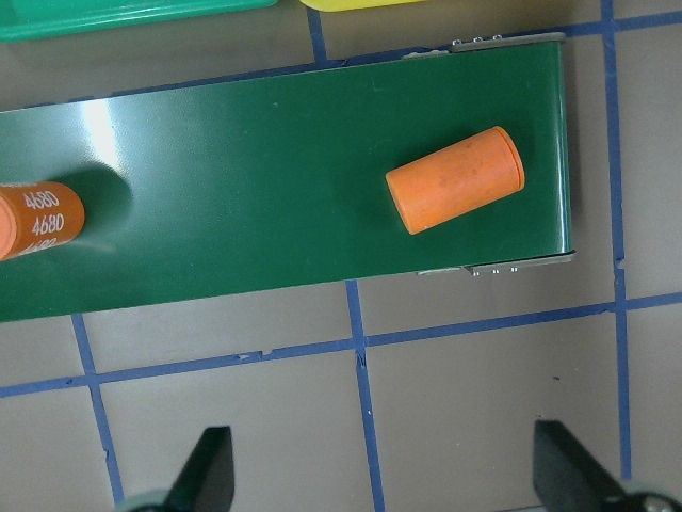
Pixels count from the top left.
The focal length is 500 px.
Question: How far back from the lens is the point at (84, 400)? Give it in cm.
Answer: About 45.5 cm

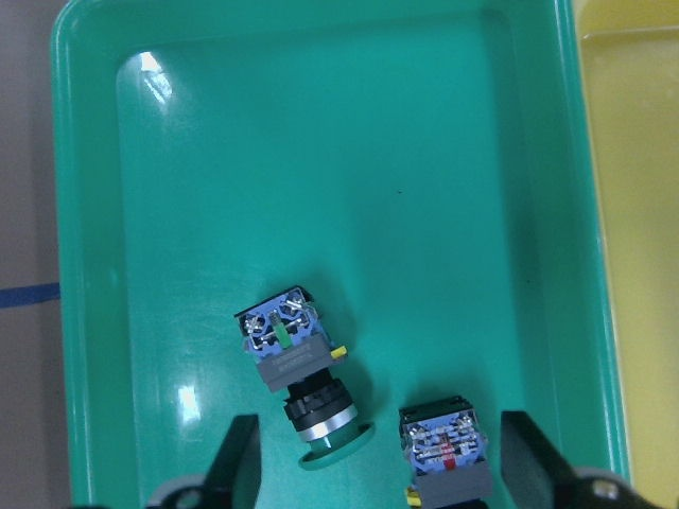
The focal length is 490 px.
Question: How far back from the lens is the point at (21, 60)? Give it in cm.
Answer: About 26.1 cm

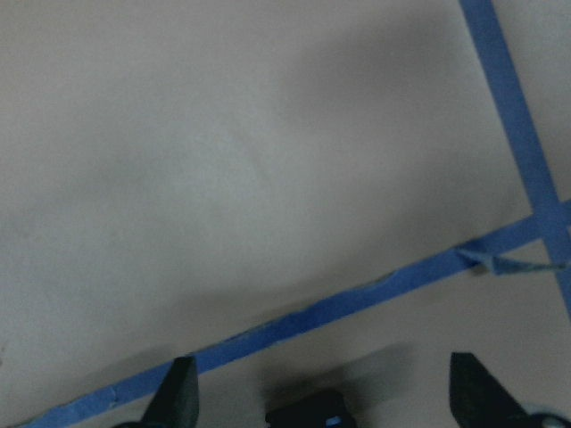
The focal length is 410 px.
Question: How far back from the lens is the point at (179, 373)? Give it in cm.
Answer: About 13.2 cm

